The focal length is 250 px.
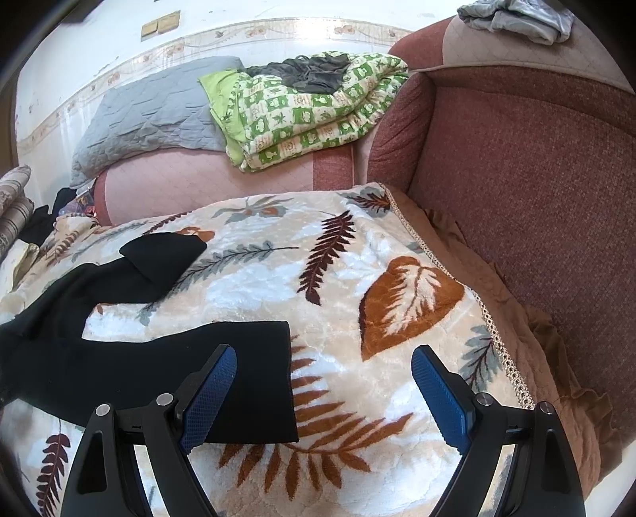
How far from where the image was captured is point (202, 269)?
1.066 ft

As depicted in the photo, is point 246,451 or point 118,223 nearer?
point 246,451

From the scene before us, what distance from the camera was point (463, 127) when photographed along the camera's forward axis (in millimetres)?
366

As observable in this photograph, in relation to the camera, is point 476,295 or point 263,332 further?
point 476,295

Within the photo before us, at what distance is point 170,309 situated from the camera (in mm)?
264

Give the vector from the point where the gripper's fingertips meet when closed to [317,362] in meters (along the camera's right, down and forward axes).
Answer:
(-0.003, 0.037, 0.084)

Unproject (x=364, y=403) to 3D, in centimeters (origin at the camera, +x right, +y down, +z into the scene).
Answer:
(3.6, 10.0, 18.1)

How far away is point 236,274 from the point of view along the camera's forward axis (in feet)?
1.01

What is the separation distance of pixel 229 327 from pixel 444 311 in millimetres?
219

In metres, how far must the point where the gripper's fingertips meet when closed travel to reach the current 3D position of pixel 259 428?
0.08

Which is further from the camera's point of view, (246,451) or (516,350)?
(516,350)

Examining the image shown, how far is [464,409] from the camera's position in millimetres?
63

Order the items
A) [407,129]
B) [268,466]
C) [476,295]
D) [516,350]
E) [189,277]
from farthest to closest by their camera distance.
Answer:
[407,129] → [189,277] → [476,295] → [516,350] → [268,466]

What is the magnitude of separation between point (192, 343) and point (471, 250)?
420 millimetres

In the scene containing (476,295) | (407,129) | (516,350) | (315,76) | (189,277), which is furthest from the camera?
(407,129)

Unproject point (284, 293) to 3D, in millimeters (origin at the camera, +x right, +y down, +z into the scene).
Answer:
(-42, 15, 285)

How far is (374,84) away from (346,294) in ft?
1.62

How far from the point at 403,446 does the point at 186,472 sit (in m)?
0.16

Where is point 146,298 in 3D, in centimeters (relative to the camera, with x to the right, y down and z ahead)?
(-23.5, 2.3, 27.1)

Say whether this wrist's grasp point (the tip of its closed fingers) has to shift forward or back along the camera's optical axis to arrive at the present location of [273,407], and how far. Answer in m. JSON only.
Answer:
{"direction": "forward", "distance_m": 0.026}

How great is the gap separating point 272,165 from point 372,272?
0.36 meters

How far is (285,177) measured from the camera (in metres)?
0.55

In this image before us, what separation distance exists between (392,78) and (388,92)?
0.04 metres

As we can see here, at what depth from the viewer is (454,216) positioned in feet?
1.39

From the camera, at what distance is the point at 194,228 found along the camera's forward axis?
433mm

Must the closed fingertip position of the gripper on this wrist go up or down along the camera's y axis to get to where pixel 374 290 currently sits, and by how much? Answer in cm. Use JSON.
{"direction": "up", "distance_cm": 2.5}

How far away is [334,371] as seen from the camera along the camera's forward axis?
207mm
